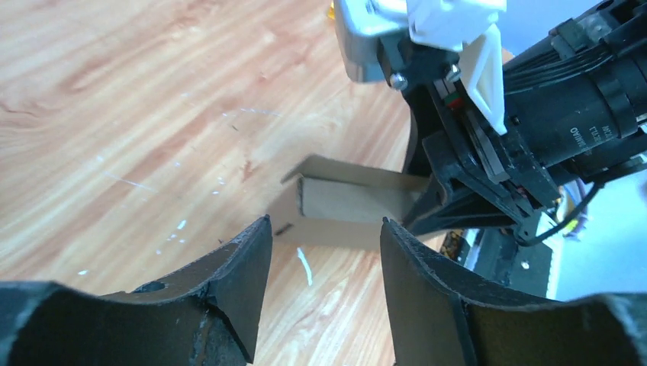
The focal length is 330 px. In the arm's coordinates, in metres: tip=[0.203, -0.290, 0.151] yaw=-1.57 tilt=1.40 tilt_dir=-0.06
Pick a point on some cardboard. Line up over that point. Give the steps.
Cardboard: at (340, 194)
Where the gripper would land: (268, 285)
Error right in the picture: about 0.027 m
Error up in the picture: about 0.043 m
Picture right, in the arm's axes = (cos(yaw), sin(yaw)) = (cos(-1.57), sin(-1.57)) = (0.001, -1.000)
Picture up, in the arm's axes = (-sin(yaw), cos(yaw)) = (1.000, 0.001)
Move = error right * picture right + error up * picture up = 0.027 * (0.001, -1.000) + 0.043 * (1.000, 0.001) = (0.043, -0.027) m
Target = tip + move = (0.203, -0.290) + (0.043, -0.027) = (0.246, -0.317) m
Distance to move = sqrt(0.043^2 + (-0.027)^2) = 0.051 m
Lined up already (within 0.02 m)? 0.051 >= 0.02, so no
